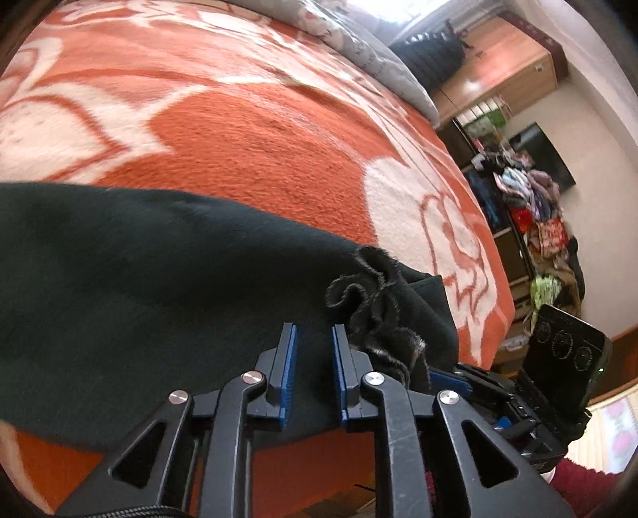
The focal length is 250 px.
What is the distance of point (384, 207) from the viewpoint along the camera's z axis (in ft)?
1.113

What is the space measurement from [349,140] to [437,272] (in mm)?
259

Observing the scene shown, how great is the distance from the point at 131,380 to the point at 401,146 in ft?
2.112

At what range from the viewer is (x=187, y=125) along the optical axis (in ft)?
0.642

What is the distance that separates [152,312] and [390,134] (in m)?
0.599

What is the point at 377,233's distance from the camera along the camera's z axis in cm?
29.6

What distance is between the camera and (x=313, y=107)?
35.1cm

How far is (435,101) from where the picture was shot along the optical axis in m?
1.778

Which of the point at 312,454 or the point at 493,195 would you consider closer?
the point at 312,454

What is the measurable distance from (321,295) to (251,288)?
0.048m

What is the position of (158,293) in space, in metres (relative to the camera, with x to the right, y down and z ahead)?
(-0.088, 0.014, 0.118)

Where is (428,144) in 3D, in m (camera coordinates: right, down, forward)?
(0.412, -0.448, 0.735)

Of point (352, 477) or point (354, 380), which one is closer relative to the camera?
point (354, 380)

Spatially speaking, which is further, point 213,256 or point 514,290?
point 514,290

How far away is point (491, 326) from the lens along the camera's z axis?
442 mm

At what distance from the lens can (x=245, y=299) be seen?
14.4cm

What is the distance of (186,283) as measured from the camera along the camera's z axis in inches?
4.95
